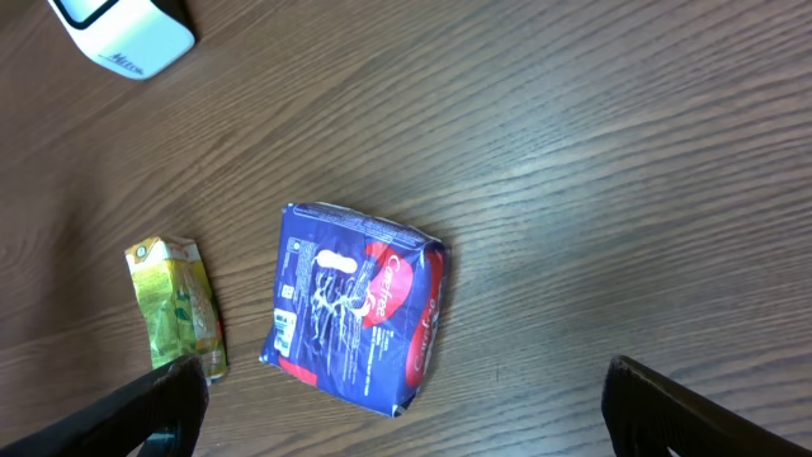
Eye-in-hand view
**Is the purple packet seen at <362, 265> less than 9 cm from the gripper's fingertips? Reply YES or NO.**
NO

